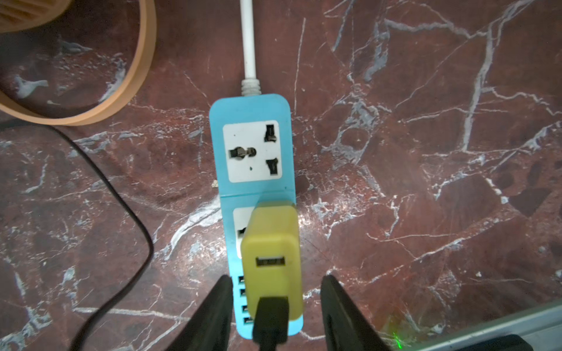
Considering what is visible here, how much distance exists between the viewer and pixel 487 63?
0.474 feet

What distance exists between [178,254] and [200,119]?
107mm

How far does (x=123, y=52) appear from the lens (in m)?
0.141

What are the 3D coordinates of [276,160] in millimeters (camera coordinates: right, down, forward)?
(-1, -8, 124)

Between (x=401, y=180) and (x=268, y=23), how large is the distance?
0.150 m

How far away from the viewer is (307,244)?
16.7 cm

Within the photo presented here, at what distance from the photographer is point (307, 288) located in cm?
17.5

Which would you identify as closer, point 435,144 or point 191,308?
point 435,144

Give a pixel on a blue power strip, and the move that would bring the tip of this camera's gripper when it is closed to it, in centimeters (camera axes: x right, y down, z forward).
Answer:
[252, 109], offset (-1.5, -8.7, 2.3)

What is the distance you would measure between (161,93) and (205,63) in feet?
0.130

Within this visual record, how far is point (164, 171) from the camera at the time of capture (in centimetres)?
15.5

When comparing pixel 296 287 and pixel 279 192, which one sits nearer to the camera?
pixel 296 287

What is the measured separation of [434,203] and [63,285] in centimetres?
32.2

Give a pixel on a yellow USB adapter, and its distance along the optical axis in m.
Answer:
[272, 240], 0.085 m

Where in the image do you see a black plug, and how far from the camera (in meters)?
[271,319], 0.078 meters

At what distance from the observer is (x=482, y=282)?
0.574 ft

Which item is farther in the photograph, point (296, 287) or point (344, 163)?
point (344, 163)

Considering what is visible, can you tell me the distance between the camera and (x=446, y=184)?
0.159m

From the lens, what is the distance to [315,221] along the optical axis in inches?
6.45

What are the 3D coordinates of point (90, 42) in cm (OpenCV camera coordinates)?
(-13.2, -8.7, 13.9)
